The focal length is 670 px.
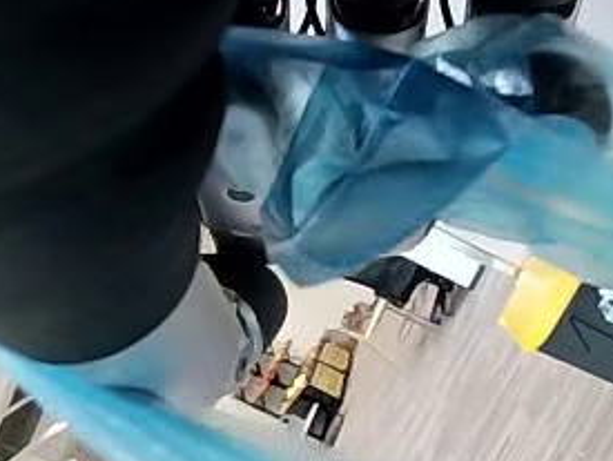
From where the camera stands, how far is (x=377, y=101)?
0.10 meters

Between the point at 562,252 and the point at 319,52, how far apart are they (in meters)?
0.05

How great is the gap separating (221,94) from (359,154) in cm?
3.4

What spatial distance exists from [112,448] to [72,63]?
0.205 feet

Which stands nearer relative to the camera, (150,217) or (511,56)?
(150,217)

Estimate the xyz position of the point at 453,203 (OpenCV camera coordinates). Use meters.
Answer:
(0.023, -0.004, 0.107)

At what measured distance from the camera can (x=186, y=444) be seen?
98 mm

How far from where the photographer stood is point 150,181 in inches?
2.67

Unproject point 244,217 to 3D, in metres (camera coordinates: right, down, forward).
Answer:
(-0.011, -0.002, 0.113)

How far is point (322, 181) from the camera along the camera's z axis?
10.7 centimetres

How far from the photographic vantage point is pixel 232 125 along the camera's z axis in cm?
10.3

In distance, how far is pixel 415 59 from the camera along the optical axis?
0.325 feet

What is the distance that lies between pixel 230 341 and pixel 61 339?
3.2 cm

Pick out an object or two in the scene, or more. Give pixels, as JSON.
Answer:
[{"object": "blue film", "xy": [388, 128]}]

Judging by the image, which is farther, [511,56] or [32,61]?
[511,56]

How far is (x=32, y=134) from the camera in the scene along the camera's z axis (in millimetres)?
55

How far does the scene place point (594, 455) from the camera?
1.65 metres
